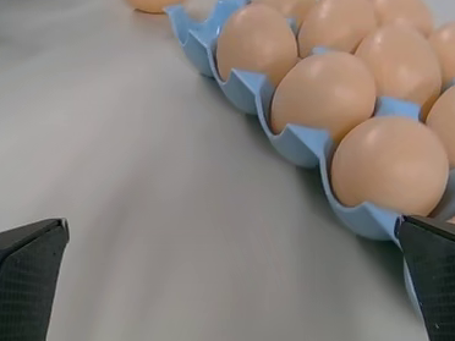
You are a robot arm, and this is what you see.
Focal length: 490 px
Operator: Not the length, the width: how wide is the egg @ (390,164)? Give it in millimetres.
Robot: It measures about 41 mm.
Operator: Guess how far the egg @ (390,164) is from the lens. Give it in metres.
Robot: Roughly 0.167 m.
